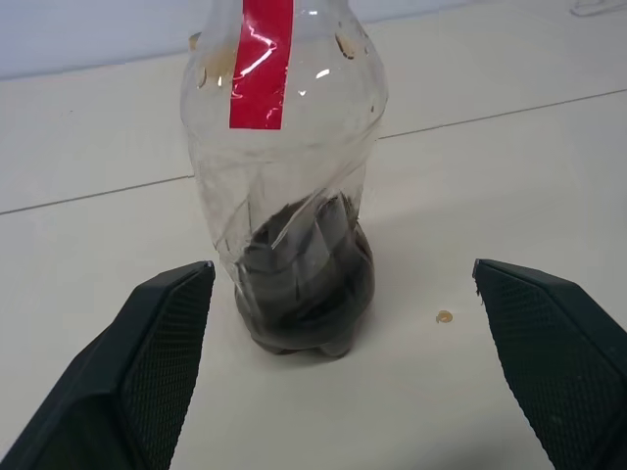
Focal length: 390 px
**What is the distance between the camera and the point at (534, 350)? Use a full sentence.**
The distance from the camera to the point at (534, 350) is 7.7 centimetres.

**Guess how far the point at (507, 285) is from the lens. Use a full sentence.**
The estimated depth of the point at (507, 285) from the camera is 8.7 centimetres.

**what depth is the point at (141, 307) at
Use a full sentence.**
The range from the camera to the point at (141, 307) is 7.1 centimetres.

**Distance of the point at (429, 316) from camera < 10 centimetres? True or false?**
False

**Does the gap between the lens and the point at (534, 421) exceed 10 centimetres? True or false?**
False

